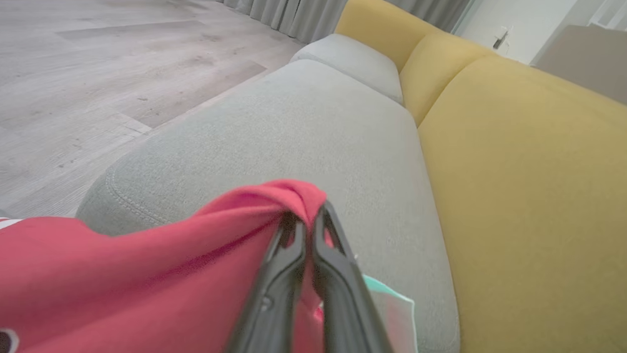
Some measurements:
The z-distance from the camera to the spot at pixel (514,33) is 160.5 centimetres.
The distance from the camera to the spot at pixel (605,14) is 113.1 centimetres.
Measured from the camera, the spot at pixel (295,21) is 316.1 centimetres away.
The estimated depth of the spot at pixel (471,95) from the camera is 94.6 centimetres.
